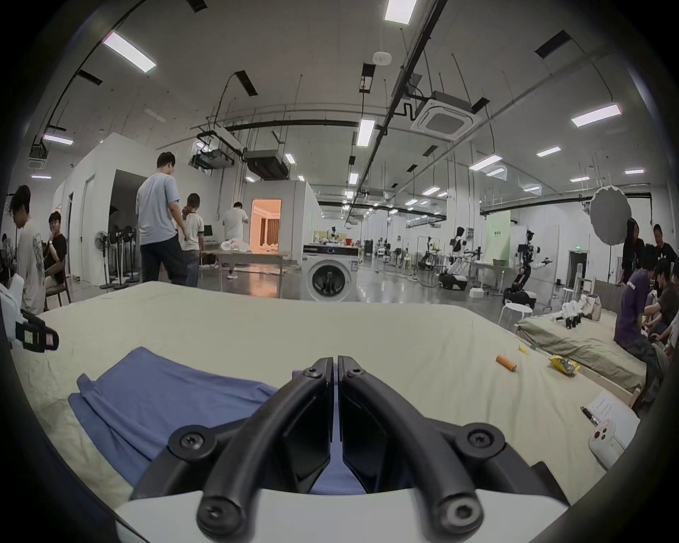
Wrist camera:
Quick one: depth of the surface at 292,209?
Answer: 655.7 cm.
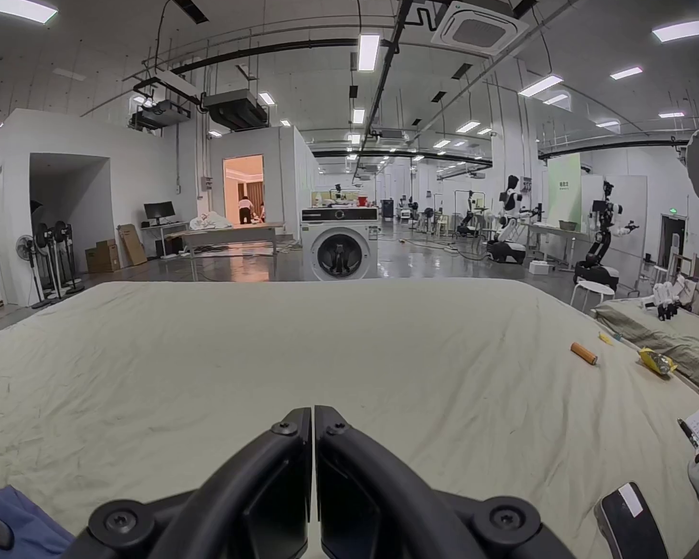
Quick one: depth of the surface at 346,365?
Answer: 46.4 cm.
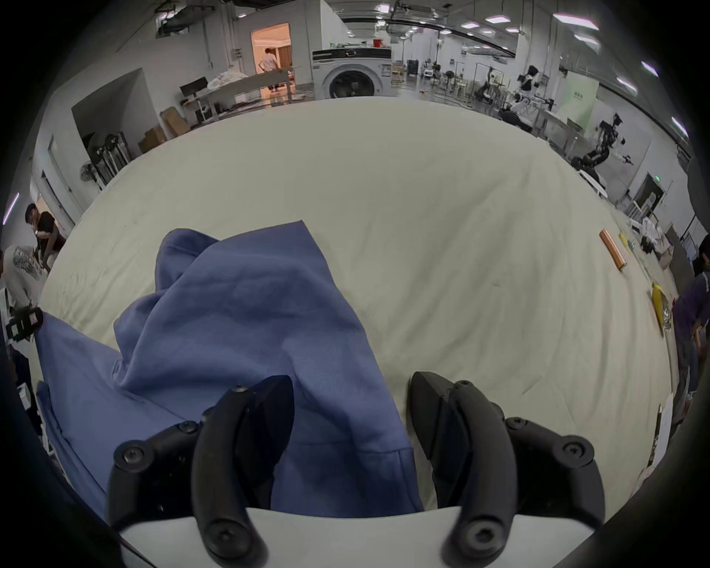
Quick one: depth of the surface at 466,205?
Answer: 17.3 cm.
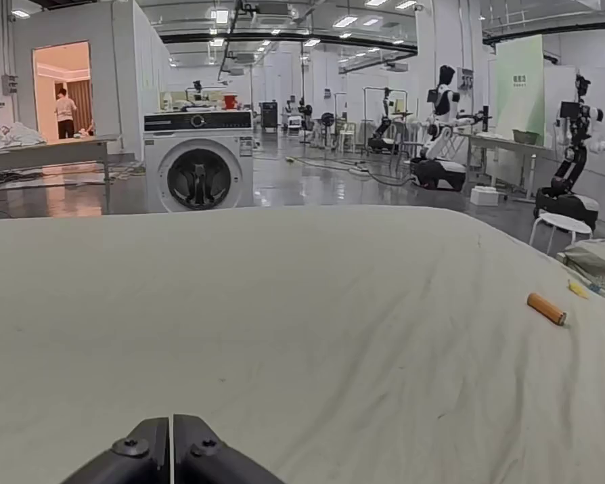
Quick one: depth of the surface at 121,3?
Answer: 529.9 cm.
